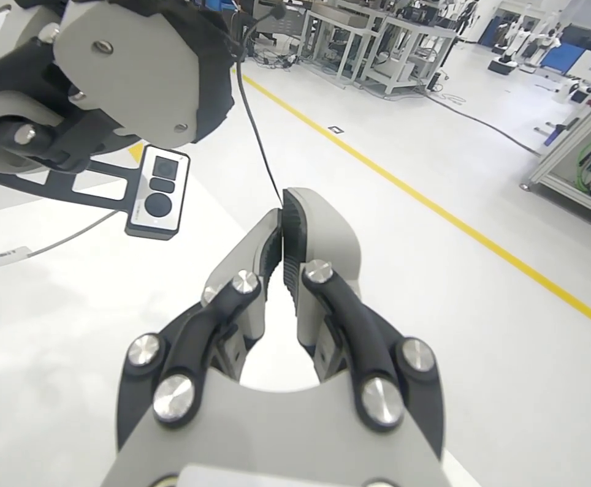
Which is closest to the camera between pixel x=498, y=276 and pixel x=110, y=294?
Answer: Pixel x=110, y=294.
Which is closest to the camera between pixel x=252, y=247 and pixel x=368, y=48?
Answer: Pixel x=252, y=247.
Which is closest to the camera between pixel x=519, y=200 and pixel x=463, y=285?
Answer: Pixel x=463, y=285.
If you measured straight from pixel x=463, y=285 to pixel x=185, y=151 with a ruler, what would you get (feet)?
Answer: 6.1 feet.
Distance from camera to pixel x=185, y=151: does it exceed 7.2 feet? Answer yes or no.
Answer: No.
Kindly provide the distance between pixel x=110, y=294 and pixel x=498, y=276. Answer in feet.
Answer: 6.3 feet.
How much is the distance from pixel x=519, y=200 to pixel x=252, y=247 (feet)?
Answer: 9.6 feet.
